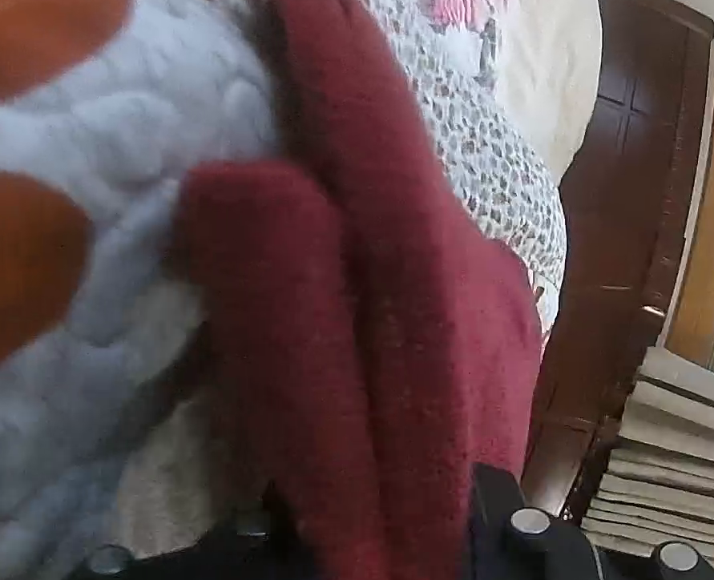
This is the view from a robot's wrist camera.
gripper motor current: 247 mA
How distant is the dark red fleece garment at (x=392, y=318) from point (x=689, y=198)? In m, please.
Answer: 1.389 metres
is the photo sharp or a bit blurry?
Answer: it's a bit blurry, especially on the fabric in the middle.
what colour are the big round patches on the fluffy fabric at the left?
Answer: they're a rusty orange-brown.
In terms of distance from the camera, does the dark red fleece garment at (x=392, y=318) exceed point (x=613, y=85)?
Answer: no
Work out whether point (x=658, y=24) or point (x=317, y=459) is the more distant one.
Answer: point (x=658, y=24)
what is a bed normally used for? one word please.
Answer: sleeping
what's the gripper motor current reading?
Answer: the gripper motor current is 247 mA.
